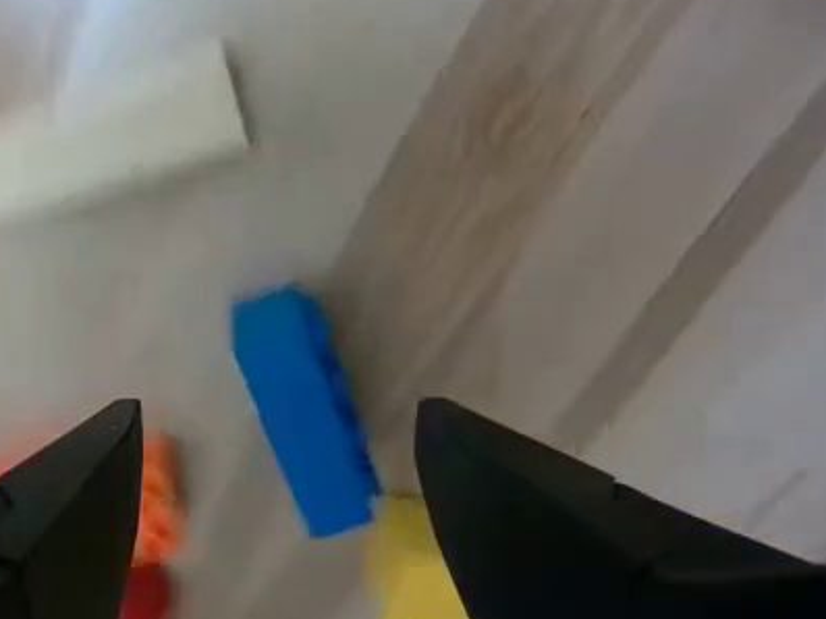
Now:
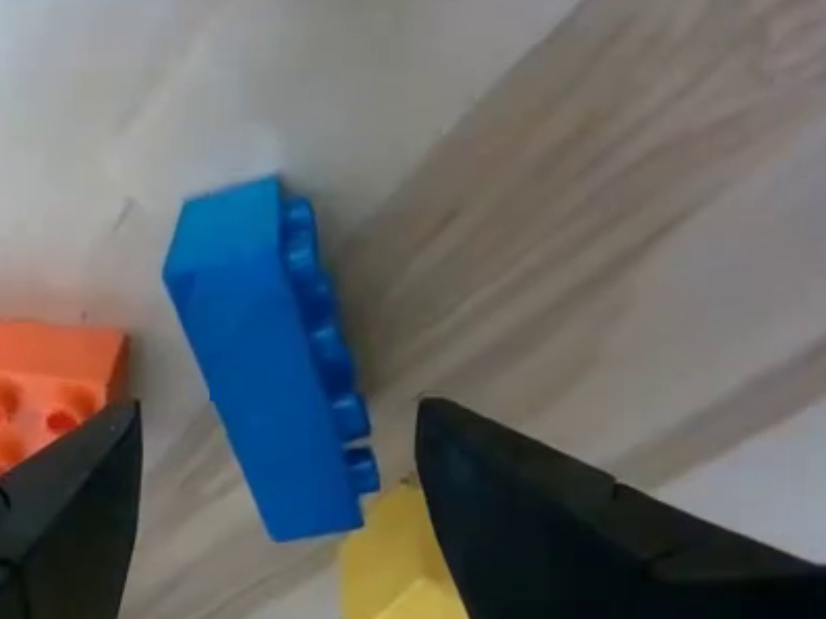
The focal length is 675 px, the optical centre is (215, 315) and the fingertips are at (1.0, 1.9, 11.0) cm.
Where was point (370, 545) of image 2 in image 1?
[381, 536]
